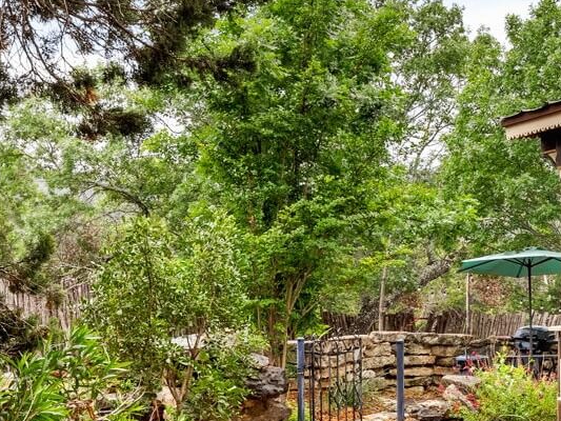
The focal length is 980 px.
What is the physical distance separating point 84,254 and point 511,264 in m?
5.18

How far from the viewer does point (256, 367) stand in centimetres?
818

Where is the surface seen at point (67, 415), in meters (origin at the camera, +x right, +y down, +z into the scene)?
(-0.73, 0.73, 3.63)

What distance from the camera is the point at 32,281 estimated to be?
14.1ft

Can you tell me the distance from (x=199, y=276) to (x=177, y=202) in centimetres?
634

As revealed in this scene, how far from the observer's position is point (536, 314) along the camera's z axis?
53.0 feet

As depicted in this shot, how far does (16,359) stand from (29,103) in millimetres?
13388

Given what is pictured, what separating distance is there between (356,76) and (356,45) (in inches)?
14.7

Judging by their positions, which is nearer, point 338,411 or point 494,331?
point 338,411

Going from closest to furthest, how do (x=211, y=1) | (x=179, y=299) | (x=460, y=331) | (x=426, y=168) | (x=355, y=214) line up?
(x=211, y=1)
(x=179, y=299)
(x=355, y=214)
(x=460, y=331)
(x=426, y=168)

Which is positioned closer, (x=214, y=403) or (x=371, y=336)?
(x=214, y=403)

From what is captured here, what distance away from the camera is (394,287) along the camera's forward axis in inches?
692

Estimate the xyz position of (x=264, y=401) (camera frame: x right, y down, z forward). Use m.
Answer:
(-0.10, 1.59, 8.21)

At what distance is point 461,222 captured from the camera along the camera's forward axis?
1378cm

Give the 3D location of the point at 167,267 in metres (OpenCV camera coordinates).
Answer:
(-0.78, 0.42, 7.35)

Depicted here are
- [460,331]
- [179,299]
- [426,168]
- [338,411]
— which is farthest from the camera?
[426,168]

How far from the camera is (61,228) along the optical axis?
17.2 meters

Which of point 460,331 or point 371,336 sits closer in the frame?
point 371,336

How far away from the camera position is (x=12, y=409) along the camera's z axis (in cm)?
346

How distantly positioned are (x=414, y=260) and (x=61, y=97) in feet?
47.1

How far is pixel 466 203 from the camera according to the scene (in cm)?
1357

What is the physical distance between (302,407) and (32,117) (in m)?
10.6

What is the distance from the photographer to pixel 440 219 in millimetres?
12642
